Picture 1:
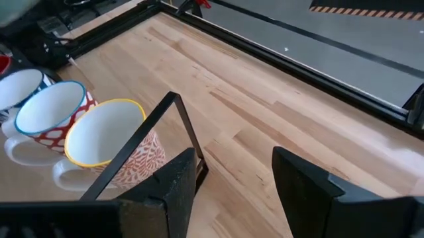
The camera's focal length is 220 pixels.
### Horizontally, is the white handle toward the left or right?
left

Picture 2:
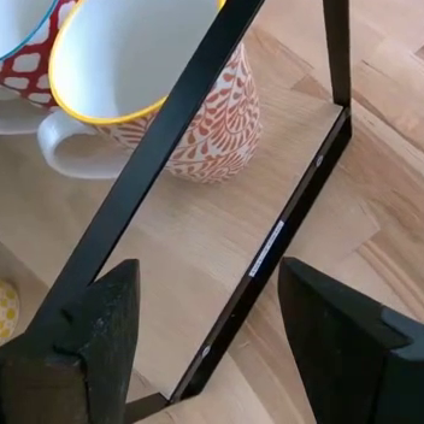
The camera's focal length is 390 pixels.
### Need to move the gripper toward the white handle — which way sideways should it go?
left

